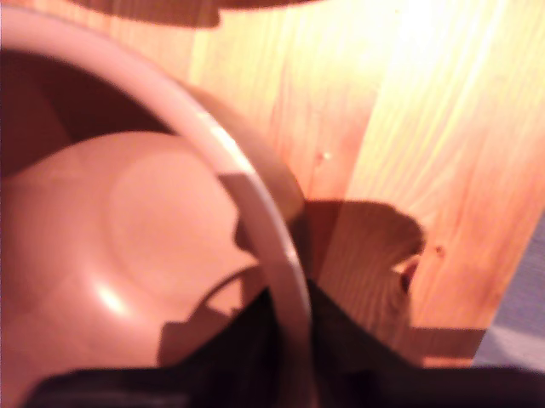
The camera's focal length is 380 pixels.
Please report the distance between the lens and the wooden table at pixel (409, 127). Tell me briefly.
I'd estimate 172 millimeters.
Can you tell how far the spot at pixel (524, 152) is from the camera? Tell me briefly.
About 166 millimeters from the camera.
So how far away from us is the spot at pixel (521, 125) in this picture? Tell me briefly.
That's 163 millimeters.
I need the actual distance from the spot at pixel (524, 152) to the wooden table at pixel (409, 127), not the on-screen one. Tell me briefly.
It's about 49 millimeters.
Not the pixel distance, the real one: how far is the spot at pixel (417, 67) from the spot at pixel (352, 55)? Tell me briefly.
That's roughly 28 millimeters.
